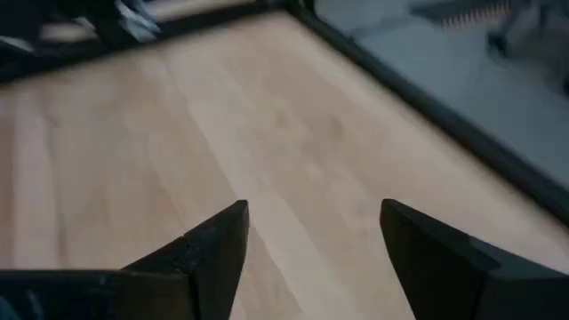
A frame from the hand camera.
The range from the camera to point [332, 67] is 49.9cm.
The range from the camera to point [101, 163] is 37.6cm.
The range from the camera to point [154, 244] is 30.7cm.
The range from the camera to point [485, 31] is 213.7cm.
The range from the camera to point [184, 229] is 31.7cm.
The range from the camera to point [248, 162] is 37.4cm.
